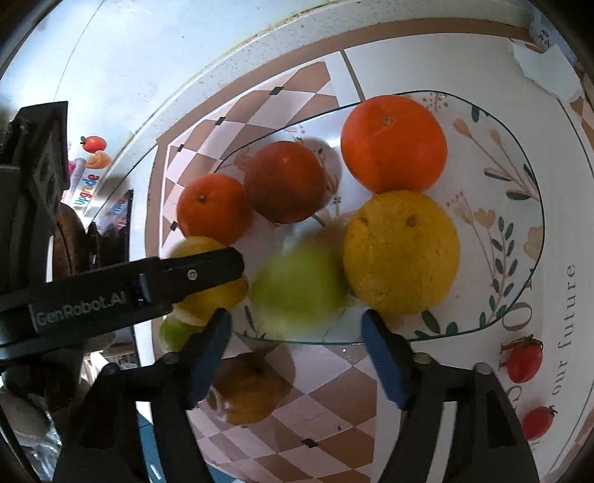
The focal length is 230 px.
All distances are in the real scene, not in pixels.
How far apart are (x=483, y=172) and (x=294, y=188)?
0.428ft

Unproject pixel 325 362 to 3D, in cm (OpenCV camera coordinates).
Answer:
(2.4, 8.7, 16.5)

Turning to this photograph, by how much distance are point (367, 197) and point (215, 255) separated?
0.351 feet

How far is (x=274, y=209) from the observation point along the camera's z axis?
0.141 metres

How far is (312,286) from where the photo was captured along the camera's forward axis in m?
0.121

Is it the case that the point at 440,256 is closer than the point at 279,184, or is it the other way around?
the point at 440,256

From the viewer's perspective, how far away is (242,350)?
0.670ft

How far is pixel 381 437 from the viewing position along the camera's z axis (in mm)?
135

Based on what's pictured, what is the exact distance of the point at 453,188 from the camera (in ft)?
0.401

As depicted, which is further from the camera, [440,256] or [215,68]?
[215,68]

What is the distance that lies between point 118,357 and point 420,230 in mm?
619

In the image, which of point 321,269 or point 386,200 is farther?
point 321,269

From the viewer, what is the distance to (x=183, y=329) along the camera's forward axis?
188 millimetres

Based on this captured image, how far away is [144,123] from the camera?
28.6 cm

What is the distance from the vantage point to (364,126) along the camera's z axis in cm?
10.6

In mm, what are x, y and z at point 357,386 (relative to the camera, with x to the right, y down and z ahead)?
(48, 104, 152)

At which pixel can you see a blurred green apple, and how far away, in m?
(299,286), 0.122 m

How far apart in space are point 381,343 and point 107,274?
106 mm
